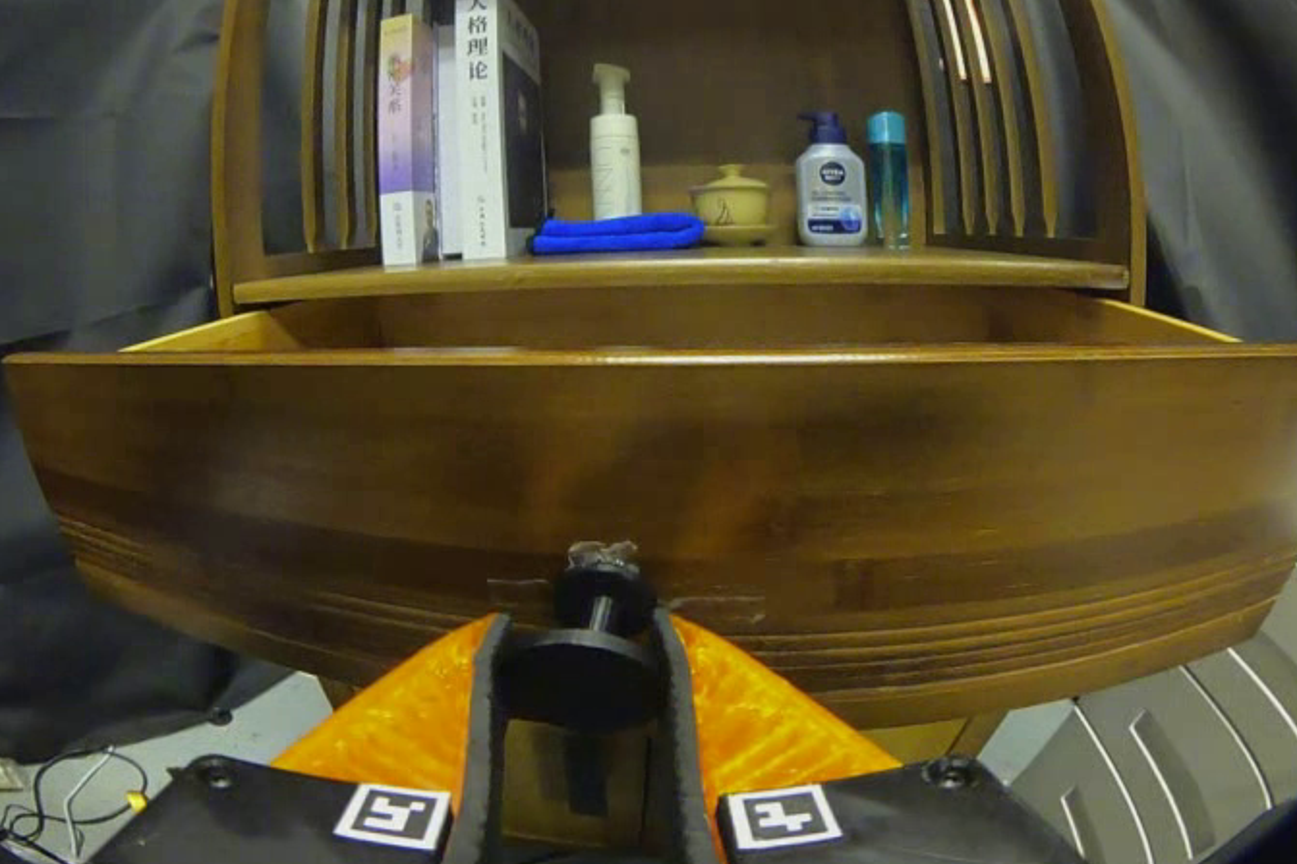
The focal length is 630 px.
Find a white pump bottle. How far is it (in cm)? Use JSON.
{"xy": [613, 147], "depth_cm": 52.1}
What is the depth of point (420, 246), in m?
0.474
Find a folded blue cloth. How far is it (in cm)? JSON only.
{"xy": [619, 230], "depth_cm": 48.6}
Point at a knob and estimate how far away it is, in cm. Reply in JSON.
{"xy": [590, 652], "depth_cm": 11.7}
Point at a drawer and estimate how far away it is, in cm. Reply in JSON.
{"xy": [679, 468], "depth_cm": 14.7}
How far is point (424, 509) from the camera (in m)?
0.160
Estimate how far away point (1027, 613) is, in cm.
14.7
